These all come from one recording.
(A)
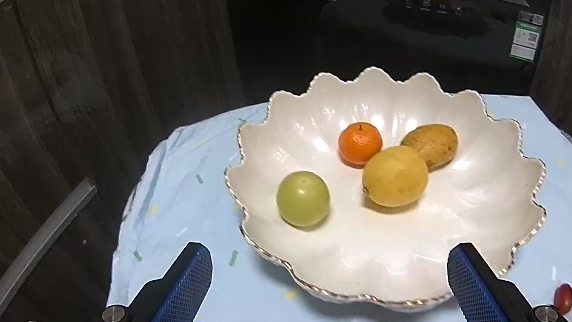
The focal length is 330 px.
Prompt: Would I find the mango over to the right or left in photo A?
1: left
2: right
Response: 2

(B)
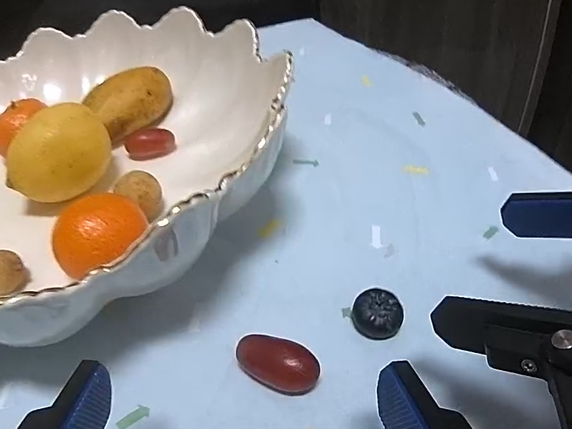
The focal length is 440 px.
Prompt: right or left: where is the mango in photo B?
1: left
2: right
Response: 1

